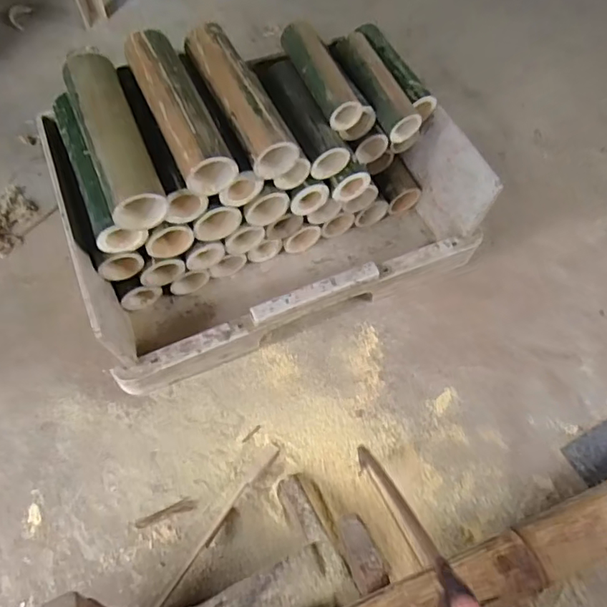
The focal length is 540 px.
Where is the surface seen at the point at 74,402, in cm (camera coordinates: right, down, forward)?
(-32.8, 14.2, 77.0)

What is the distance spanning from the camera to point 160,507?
2.342 ft

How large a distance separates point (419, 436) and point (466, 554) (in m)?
0.281

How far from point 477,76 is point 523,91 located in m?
0.106

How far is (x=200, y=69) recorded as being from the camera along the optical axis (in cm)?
72.4

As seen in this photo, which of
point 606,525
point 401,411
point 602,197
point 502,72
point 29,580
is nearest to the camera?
point 606,525

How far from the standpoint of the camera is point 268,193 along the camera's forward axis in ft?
2.434

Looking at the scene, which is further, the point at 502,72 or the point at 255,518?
the point at 502,72

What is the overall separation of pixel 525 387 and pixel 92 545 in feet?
2.167

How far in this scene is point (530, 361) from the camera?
86.5 cm

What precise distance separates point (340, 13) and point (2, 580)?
127.8cm

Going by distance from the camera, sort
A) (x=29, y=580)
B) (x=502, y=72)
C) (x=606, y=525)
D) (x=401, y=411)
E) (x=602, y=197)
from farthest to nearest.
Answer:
(x=502, y=72)
(x=602, y=197)
(x=401, y=411)
(x=29, y=580)
(x=606, y=525)

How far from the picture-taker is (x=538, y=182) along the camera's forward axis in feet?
3.445

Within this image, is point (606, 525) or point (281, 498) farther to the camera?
point (281, 498)

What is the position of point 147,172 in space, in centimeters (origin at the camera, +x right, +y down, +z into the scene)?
(-18.4, -15.5, 63.6)

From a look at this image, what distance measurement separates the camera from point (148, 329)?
832mm

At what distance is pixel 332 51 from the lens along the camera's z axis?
846mm

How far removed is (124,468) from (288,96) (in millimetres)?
572

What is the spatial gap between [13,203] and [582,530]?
936mm

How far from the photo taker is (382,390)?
32.06 inches

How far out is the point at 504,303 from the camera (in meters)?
0.906

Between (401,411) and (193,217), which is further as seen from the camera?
(401,411)

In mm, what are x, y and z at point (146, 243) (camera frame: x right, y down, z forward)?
(-210, -80, 716)
